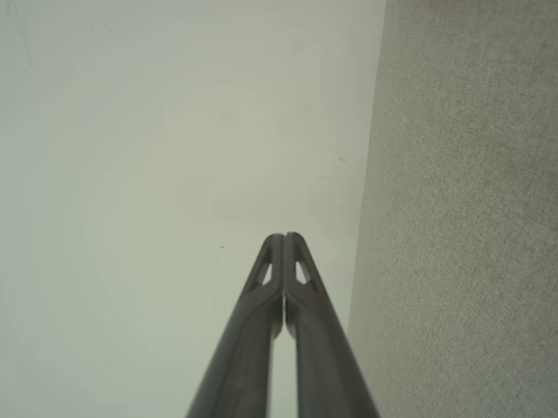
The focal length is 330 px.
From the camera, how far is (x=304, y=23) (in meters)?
0.481

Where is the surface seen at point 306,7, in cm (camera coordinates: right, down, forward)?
(4.2, -29.8, 47.2)

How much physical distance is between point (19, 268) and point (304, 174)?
534mm

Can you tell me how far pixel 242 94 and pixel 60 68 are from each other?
0.873ft

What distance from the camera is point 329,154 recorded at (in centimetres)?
54.6

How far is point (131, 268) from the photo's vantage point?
60.0 centimetres

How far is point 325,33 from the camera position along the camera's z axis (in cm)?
48.7

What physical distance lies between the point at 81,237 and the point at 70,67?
277 millimetres

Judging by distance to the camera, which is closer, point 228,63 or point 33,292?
point 228,63

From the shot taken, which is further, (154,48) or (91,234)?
(91,234)

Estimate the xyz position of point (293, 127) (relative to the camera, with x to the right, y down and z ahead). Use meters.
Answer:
(0.025, -0.133, 0.531)

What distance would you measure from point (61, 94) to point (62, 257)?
27.9cm

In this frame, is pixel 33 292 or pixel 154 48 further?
pixel 33 292

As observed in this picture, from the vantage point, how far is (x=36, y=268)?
1.939ft

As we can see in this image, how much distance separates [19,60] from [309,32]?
1.401 feet

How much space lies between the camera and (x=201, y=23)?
1.547 feet

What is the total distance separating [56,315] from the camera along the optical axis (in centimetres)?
62.7

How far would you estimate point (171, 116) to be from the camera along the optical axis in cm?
50.8

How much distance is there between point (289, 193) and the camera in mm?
567

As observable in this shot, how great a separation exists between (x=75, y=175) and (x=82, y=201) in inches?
1.78

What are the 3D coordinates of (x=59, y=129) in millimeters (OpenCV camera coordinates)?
(-337, -122, 509)
